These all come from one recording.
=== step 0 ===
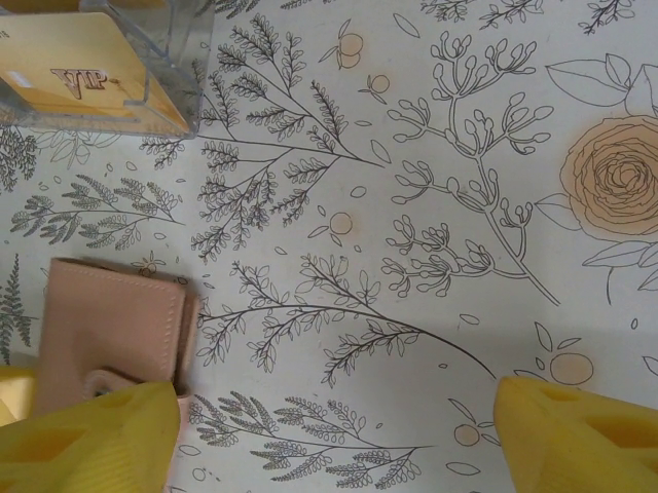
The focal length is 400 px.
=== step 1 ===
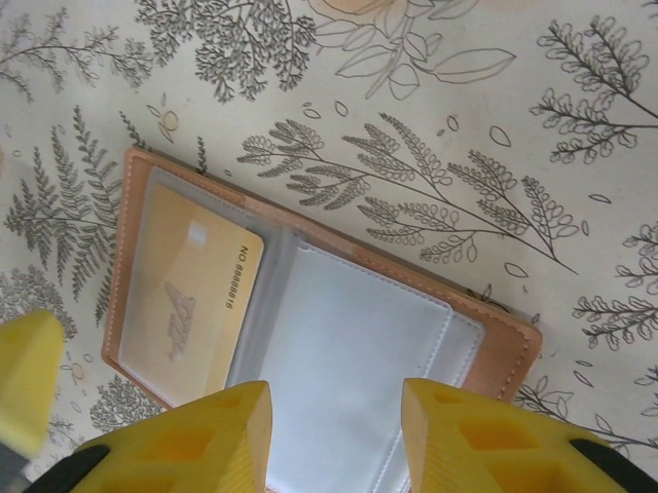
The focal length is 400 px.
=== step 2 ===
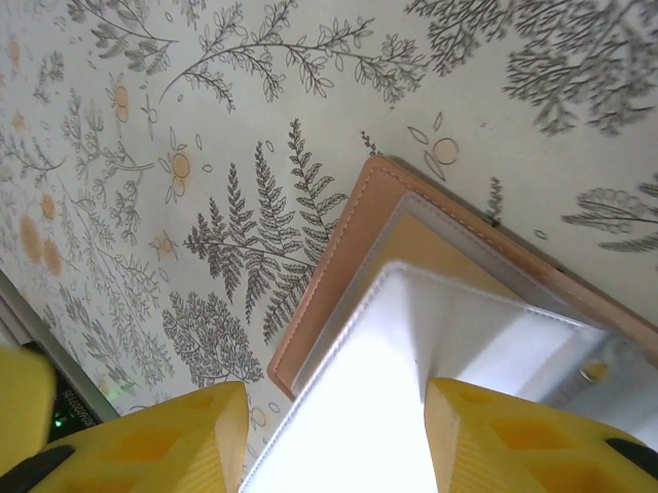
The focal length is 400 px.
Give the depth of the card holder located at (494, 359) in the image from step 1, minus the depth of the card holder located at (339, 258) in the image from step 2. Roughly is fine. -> -0.02 metres
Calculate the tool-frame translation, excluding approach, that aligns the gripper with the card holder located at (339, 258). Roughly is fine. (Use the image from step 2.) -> Right by 0.00 metres, up by 0.01 metres
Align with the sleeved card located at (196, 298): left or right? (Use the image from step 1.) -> Left
